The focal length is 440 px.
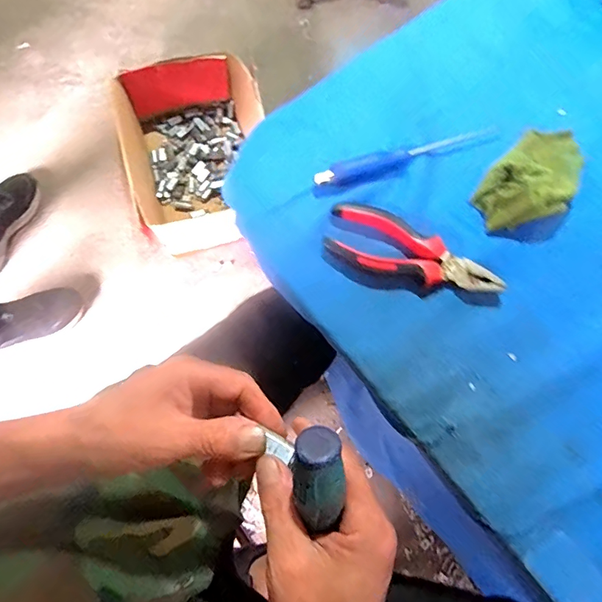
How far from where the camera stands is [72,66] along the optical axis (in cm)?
114.9

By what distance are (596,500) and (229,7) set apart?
1320mm

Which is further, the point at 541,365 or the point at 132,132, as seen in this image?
the point at 132,132

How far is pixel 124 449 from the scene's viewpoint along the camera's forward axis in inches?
10.47

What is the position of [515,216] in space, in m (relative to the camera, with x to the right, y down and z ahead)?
(0.190, -0.075, 0.394)

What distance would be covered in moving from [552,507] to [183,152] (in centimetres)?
102.6

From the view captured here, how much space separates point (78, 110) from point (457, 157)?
1.062m

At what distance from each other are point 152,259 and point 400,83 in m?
0.763

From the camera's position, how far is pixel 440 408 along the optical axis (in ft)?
1.207

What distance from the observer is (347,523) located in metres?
0.258

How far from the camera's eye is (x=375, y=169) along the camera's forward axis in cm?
41.3

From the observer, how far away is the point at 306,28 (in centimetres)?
120.4

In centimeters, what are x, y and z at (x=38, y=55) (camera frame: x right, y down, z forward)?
(-68.9, -64.4, 116.3)

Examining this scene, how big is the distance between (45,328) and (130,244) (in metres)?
0.261

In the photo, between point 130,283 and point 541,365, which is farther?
point 130,283

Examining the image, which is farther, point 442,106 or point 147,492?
point 442,106

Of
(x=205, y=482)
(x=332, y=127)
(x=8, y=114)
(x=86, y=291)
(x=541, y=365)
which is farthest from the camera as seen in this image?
(x=8, y=114)

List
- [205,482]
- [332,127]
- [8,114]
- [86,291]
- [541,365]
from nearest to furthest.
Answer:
[541,365] → [332,127] → [205,482] → [86,291] → [8,114]

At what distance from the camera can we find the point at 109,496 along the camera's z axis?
388 millimetres

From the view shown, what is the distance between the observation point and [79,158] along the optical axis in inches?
43.34

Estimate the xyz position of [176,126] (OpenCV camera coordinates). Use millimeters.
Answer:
(-308, -431, 1096)

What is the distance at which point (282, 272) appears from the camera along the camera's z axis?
1.314 feet

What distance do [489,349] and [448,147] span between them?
0.639 ft
